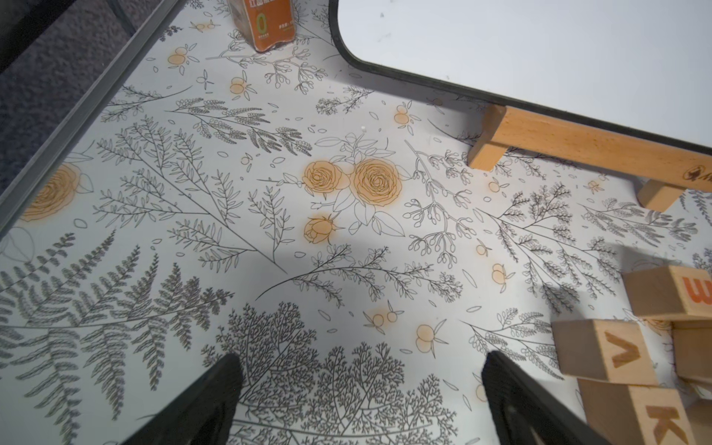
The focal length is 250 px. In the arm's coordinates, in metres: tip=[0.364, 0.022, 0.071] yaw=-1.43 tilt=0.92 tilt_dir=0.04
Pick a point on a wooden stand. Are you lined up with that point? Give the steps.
Wooden stand: at (614, 152)
Spot straight below the gripper: (347, 357)
Offset right in the picture ≈ 0.166 m
Offset up in the picture ≈ 0.111 m
Picture right, in the arm's axes = (cos(yaw), sin(yaw)) = (cos(-1.43), sin(-1.43)) = (0.140, -0.990)
Picture up, in the arm's axes = (-sin(yaw), cos(yaw)) = (0.990, 0.140)
Move = offset right * picture right + offset up * picture up = 0.166 * (0.140, -0.990) + 0.111 * (0.990, 0.140) = (0.133, -0.149) m
New position = tip + move = (0.364, 0.022) + (0.133, -0.149) = (0.497, -0.127) m
Length of the move = sqrt(0.133^2 + (-0.149)^2) = 0.200 m
Lined up (within 0.02 m)? 0.200 >= 0.02, so no
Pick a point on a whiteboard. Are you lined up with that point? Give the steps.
Whiteboard: at (609, 61)
Spot straight below the gripper: (347, 357)
Offset right in the picture ≈ 0.147 m
Offset up in the picture ≈ 0.149 m
Picture right, in the arm's axes = (cos(yaw), sin(yaw)) = (cos(-1.43), sin(-1.43)) = (0.140, -0.990)
Picture up, in the arm's axes = (-sin(yaw), cos(yaw)) = (0.990, 0.140)
Move = offset right * picture right + offset up * picture up = 0.147 * (0.140, -0.990) + 0.149 * (0.990, 0.140) = (0.168, -0.125) m
New position = tip + move = (0.364, 0.022) + (0.168, -0.125) = (0.532, -0.103) m
Length of the move = sqrt(0.168^2 + (-0.125)^2) = 0.209 m
Lined up (within 0.02 m)? 0.209 >= 0.02, so no
